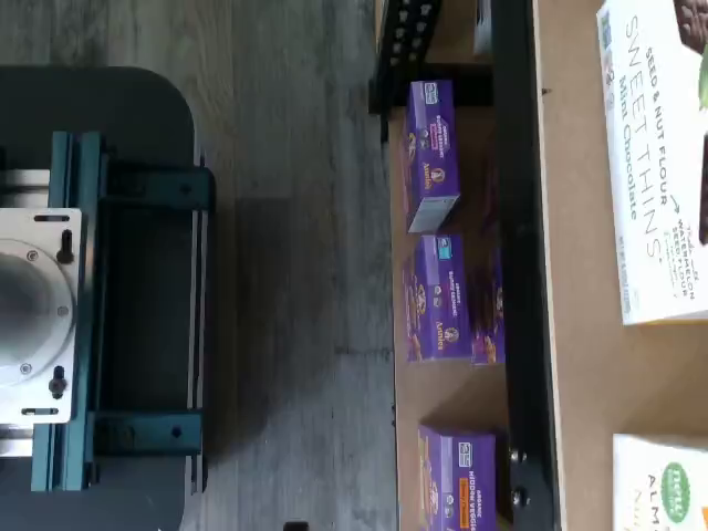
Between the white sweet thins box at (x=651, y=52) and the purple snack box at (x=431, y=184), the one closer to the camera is the white sweet thins box.
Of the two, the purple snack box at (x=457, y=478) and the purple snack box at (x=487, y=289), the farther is the purple snack box at (x=487, y=289).
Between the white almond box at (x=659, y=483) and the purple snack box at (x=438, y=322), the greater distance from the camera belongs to the purple snack box.
